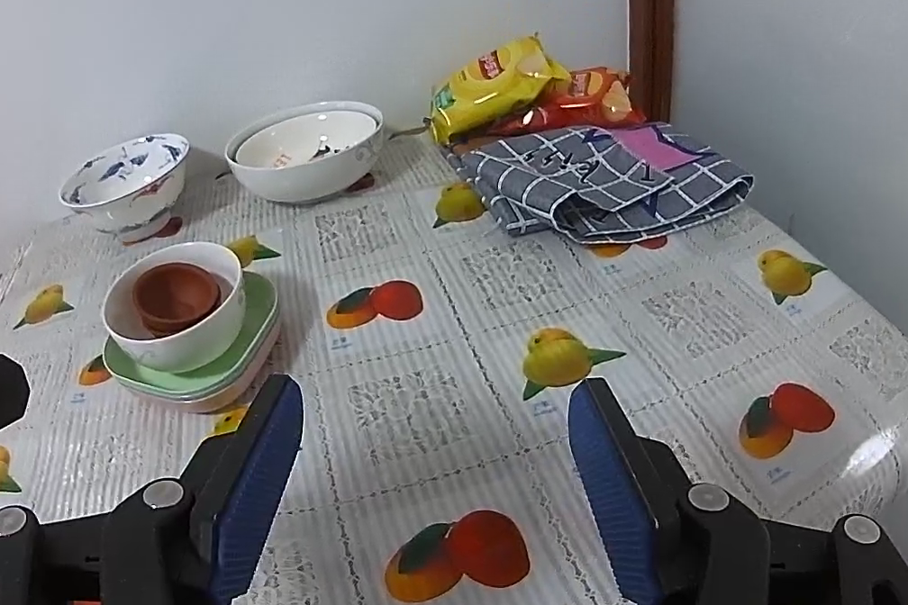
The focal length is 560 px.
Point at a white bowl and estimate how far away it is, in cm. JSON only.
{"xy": [302, 134], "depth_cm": 71.3}
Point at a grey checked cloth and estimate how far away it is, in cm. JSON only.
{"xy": [607, 179], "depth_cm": 56.0}
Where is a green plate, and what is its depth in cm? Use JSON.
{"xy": [227, 365], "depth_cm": 39.7}
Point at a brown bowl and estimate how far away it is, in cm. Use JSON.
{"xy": [172, 297], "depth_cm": 41.8}
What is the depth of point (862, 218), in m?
0.50
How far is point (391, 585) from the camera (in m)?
0.27
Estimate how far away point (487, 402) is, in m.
0.38
